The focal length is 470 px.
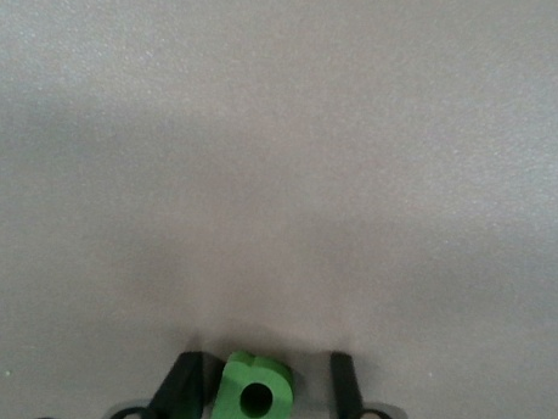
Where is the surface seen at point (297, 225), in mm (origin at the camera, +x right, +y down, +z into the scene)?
(6, 5, 148)

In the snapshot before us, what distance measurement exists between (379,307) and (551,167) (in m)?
0.07

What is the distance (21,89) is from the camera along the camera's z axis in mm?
147

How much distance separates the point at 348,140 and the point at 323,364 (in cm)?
7.3

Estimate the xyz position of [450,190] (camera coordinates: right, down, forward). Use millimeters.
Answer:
(53, -6, 145)

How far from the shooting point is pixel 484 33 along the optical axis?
0.14 m

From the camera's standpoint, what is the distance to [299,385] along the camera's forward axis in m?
0.15

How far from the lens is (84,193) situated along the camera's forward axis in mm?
150

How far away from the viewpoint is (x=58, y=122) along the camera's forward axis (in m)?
0.15

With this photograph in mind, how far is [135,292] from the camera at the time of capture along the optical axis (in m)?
0.15

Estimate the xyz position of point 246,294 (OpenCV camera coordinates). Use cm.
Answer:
(-1.0, 2.7, 15.1)

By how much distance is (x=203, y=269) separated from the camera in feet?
0.49

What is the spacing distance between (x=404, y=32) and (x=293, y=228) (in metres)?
0.07

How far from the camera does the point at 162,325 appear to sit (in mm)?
153

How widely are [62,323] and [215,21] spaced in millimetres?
107

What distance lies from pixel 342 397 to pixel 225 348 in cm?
4.4

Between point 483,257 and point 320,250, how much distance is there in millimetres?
52

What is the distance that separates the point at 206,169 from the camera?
0.483 ft
